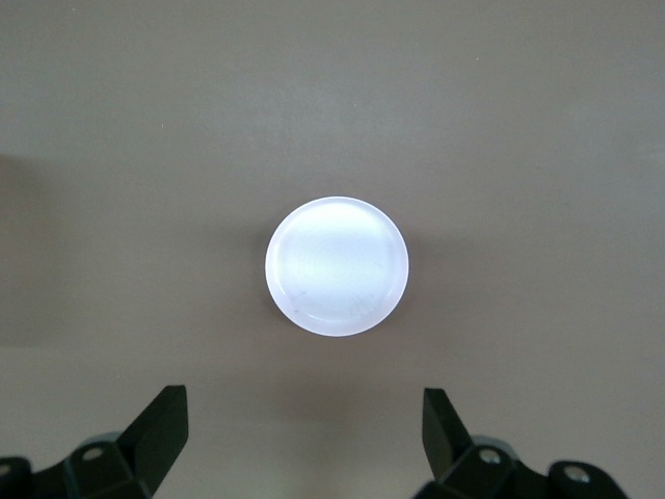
How far is point (300, 452) from where the picture was taken?
Point (300, 452) is at a depth of 58.6 cm.
How far off is the white plate at (336, 265) from point (340, 164)?
The distance of point (340, 164) from the white plate at (336, 265) is about 13.0 cm.
Point (138, 205) is how far from the camera?
Looking through the camera, point (138, 205) is about 51.5 cm away.
